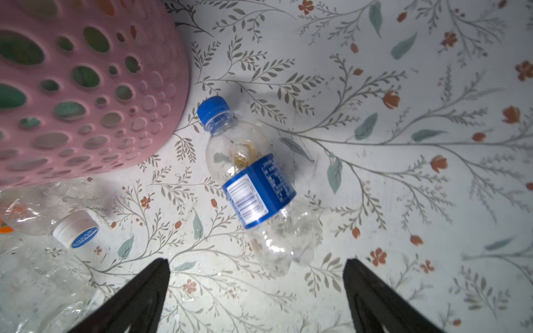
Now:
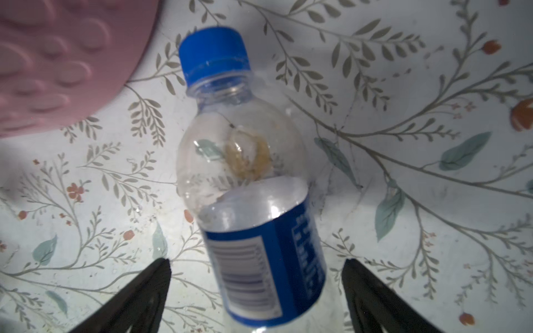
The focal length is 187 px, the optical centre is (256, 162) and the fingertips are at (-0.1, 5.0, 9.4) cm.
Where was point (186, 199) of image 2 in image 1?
[211, 192]
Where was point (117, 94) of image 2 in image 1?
[168, 139]
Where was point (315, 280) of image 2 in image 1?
[283, 193]
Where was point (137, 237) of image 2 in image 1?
[183, 224]
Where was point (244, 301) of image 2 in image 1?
[248, 212]
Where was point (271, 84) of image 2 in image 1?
[249, 115]
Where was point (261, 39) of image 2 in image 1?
[240, 95]
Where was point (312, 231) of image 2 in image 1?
[276, 170]
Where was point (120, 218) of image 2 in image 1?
[172, 213]
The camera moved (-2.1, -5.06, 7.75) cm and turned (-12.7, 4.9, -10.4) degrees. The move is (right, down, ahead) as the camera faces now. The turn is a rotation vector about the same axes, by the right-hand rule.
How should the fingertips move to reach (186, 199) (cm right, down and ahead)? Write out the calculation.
Match in image 1: (211, 192)
Lens distortion: small
With the camera's turn undone = (211, 192) rotated by (12.7, -4.9, 10.4) degrees = (193, 140)
Disparity in y = 140 - 199 = -59 px
Pixels from centre = 140 - 162 = -22 px
Depth = (focal length * move down - pixels from centre * move ahead) / disparity = (187 * (-5.06) - (-22) * 7.75) / (-59) = (-946.22 - (-170.5)) / (-59) = -775.72 / (-59) = 13.1 cm
Right of the camera = (x - centre x) * depth / focal length = (186 - 256) * 13.1 / 187 = -4.9 cm
Down from the camera = (y - centre y) * depth / focal length = (199 - 162) * 13.1 / 187 = 2.6 cm
Offset = (right, down, depth) - fingertips = (-4.9, 2.6, 13.1) - (-0.1, 5.0, 9.4) = (-4.8, -2.4, 3.7) cm
Between the fingers? no
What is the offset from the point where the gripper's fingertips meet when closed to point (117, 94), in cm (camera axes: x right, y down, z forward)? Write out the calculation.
Match in image 1: (168, 139)
Lens distortion: small
With the camera's turn undone = (168, 139) rotated by (12.7, -4.9, 10.4) degrees = (151, 74)
Disparity in x = 151 - 117 = 34 px
Pixels from centre = 151 - 256 = -105 px
Depth = (focal length * move right - pixels from centre * move ahead) / disparity = (187 * (-2.1) - (-105) * 7.75) / 34 = (-392.7 - (-813.75)) / 34 = 421.05 / 34 = 12.4 cm
Right of the camera: about -9.2 cm
Down from the camera: about -4.2 cm
Offset = (right, down, depth) - fingertips = (-9.2, -4.2, 12.4) - (-0.1, 5.0, 9.4) = (-9.1, -9.2, 3.0) cm
Between the fingers? no
